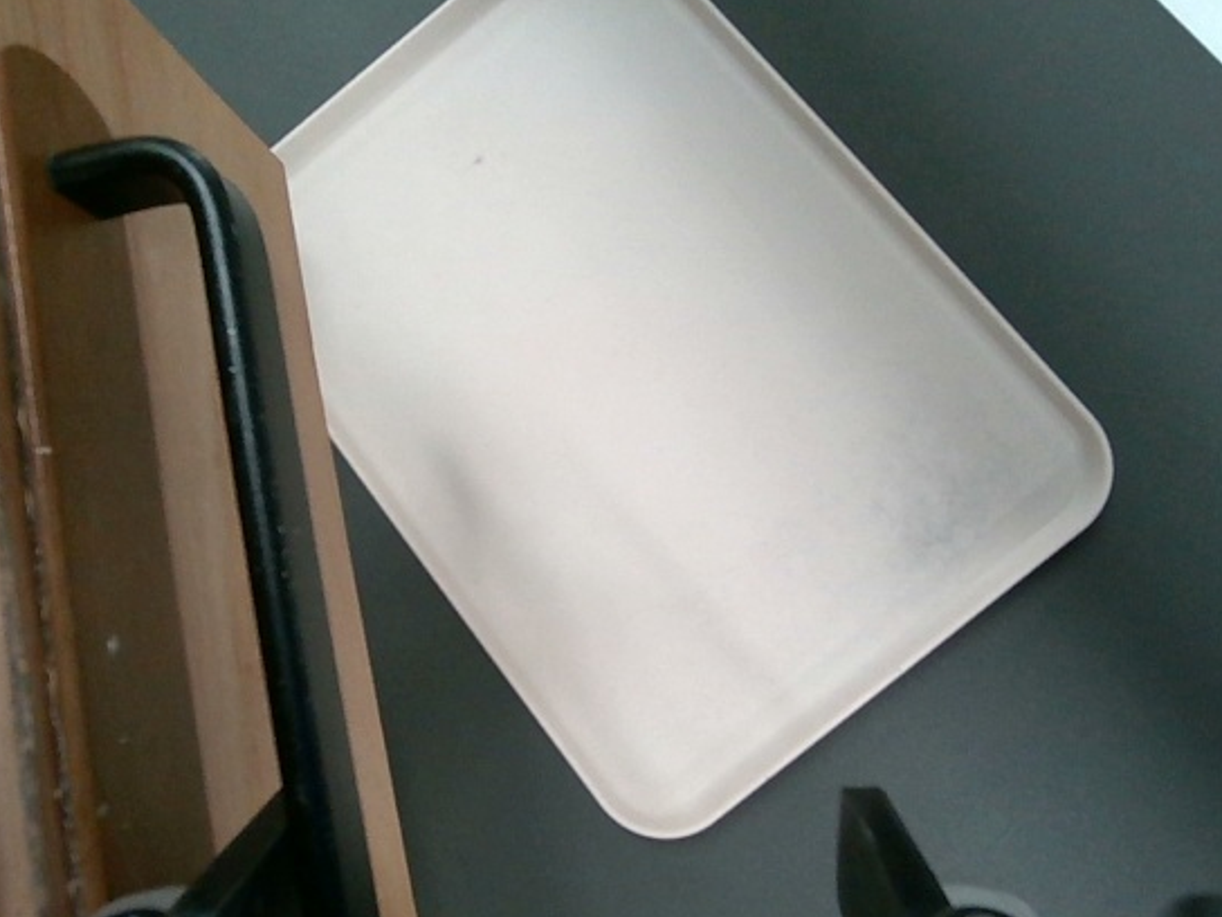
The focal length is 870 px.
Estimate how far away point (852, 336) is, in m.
0.37
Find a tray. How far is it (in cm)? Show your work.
Pixel: (684, 414)
Endpoints: (395, 43), (898, 674)
Apparent size = √((898 − 395)² + (674 − 43)²) = 807 px
True size ≈ 36.6 cm
Distance = focal length × true size ÷ apparent size = 870 × 36.6 ÷ 807 = 39.5 cm
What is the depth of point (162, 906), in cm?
11.1
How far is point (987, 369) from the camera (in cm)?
36.1
